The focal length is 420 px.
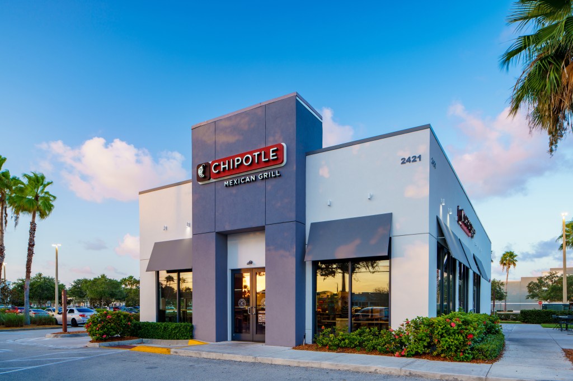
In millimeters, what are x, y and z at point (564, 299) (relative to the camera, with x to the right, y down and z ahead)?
(20727, 8145, 30938)

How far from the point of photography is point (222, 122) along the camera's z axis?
52.5 feet

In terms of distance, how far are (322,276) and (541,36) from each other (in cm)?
902

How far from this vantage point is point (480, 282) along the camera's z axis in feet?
92.9

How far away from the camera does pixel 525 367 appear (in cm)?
910

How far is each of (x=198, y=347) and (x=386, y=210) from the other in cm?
740

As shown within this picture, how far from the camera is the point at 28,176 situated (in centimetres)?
2769

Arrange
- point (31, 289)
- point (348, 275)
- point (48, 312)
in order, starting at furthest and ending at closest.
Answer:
1. point (31, 289)
2. point (48, 312)
3. point (348, 275)

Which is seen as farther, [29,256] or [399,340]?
[29,256]

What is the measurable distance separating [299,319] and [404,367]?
4.60 metres

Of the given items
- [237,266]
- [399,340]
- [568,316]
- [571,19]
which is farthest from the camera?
[568,316]

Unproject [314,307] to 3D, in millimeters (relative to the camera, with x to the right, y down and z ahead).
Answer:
(910, 3851, 13648)

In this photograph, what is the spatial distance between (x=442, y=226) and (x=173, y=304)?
36.8 ft

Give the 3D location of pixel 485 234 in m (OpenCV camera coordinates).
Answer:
(15.54, 3.48, 32.47)

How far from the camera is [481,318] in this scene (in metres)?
13.1

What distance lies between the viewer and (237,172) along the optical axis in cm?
1523

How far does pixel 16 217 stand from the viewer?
28.8 m

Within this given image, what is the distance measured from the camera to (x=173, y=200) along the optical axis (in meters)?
18.2

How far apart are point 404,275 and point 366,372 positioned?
12.0 ft

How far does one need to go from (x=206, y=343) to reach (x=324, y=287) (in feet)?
15.5

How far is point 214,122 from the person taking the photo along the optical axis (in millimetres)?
16250

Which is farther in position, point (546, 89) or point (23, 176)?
point (23, 176)

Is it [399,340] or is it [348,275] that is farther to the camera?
[348,275]
